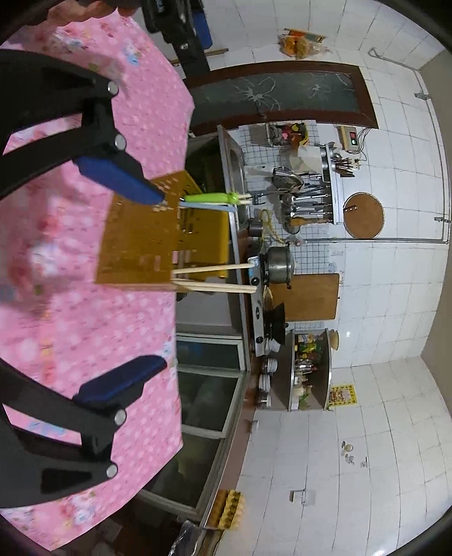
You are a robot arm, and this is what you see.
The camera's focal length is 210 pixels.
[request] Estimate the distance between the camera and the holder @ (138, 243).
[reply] 0.25 meters
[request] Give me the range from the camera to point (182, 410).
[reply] 1.15 meters
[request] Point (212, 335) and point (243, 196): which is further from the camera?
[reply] point (212, 335)
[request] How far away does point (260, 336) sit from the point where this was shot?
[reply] 1.34 meters
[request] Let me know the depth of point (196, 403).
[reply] 1.20 meters
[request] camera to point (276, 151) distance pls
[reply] 1.33 meters
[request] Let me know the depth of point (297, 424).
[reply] 1.39 meters
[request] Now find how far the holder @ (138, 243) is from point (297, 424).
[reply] 1.84 meters
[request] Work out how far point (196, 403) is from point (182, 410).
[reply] 0.11 meters
